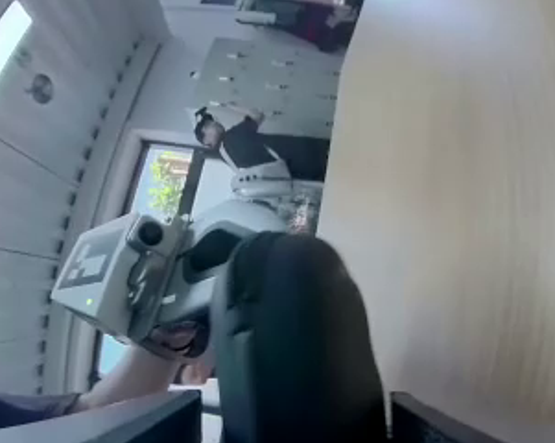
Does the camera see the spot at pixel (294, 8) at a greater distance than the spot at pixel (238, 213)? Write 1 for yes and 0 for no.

1

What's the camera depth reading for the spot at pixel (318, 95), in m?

2.28 m.

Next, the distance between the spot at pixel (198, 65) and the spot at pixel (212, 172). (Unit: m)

1.16 m.

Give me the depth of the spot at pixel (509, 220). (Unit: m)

0.13 m.

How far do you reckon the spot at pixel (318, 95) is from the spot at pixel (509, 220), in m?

2.42 m.

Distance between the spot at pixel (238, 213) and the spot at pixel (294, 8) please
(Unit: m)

3.35 m.

